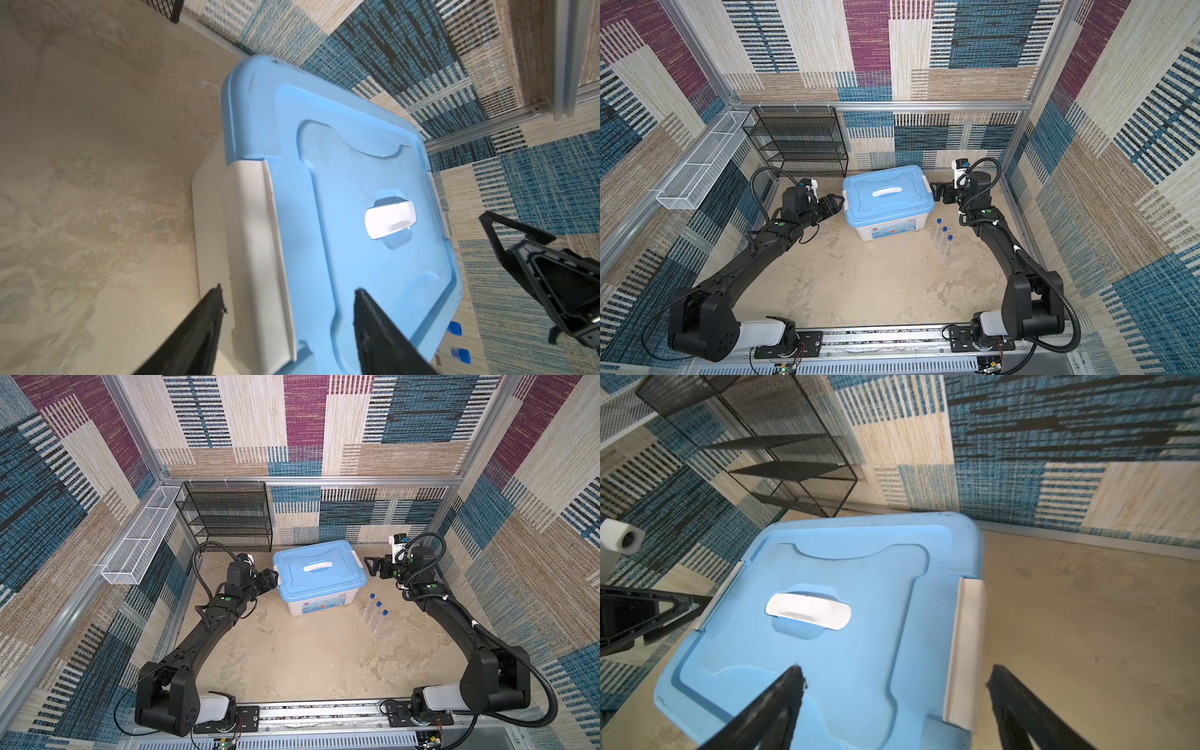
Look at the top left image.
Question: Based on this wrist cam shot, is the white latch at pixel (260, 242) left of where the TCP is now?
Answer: Yep.

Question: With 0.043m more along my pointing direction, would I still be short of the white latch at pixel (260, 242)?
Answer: Nope.

